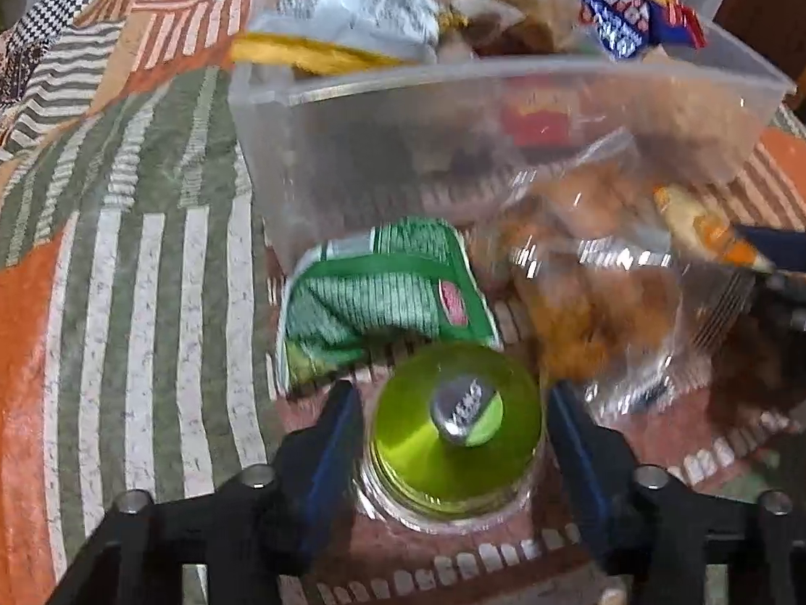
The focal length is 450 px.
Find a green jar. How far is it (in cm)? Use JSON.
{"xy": [456, 439], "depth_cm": 9.4}
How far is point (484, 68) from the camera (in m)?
0.12
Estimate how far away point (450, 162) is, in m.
0.15
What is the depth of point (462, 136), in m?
0.14
